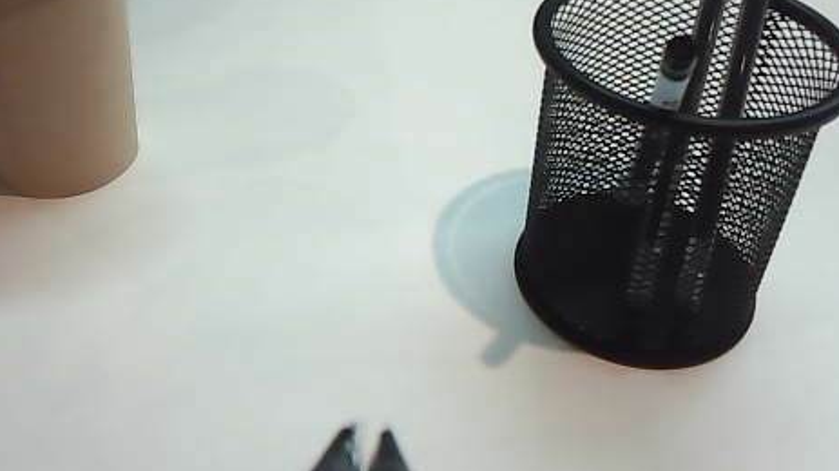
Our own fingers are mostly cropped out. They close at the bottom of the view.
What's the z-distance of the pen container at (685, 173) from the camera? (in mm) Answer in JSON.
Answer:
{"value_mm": 217}
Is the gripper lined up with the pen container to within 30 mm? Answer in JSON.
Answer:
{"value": false}
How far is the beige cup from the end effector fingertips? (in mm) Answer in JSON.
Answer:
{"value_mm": 229}
